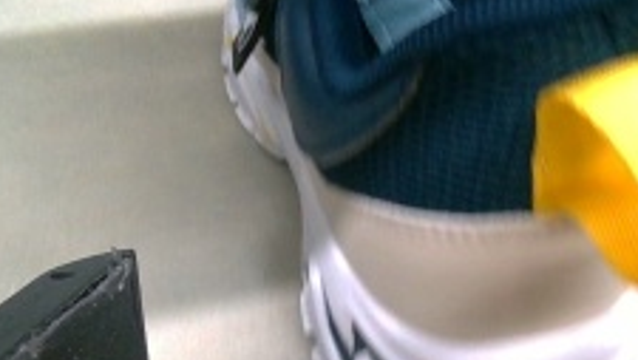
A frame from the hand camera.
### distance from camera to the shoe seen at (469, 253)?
0.099m.

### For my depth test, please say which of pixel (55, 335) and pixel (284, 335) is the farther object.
Pixel (284, 335).

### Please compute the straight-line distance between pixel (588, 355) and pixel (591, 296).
0.014m.

